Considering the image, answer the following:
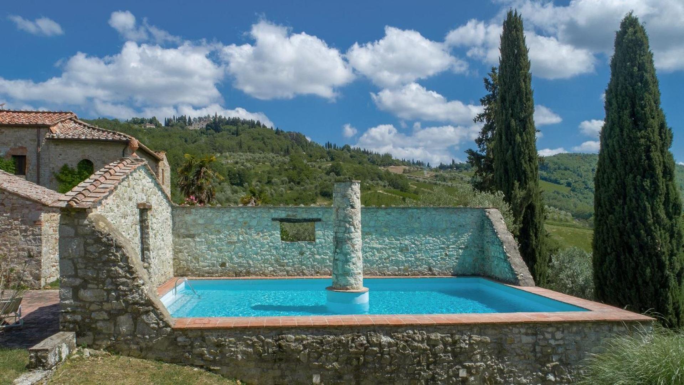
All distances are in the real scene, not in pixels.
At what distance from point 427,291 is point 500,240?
2678mm

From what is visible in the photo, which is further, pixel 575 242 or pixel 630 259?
pixel 575 242

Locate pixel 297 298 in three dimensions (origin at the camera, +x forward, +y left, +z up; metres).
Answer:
(12.09, 1.21, -2.89)

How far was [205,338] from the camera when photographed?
6453mm

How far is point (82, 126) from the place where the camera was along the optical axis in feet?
65.6

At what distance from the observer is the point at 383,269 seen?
1439 cm

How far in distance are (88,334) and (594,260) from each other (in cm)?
1297

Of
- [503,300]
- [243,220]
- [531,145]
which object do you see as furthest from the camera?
[531,145]

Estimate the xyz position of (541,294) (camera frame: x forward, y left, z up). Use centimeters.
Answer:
(1017, -459, -234)

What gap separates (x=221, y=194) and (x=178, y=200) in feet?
18.1

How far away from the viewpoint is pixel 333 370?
22.2ft

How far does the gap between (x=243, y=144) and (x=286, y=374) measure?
221 ft

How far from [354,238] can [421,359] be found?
189 inches

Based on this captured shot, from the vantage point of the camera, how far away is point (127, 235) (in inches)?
355

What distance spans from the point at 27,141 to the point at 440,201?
17334 mm

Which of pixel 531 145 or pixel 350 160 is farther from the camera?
pixel 350 160

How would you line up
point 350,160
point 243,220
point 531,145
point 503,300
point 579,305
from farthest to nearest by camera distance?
1. point 350,160
2. point 531,145
3. point 243,220
4. point 503,300
5. point 579,305

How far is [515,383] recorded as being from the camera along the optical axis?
7230mm

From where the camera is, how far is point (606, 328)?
7480mm

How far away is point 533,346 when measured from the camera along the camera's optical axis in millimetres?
7285

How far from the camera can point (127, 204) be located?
8883 millimetres

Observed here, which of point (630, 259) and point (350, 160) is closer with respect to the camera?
point (630, 259)

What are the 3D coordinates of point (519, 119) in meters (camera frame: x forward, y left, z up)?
(17.09, -6.87, 2.81)
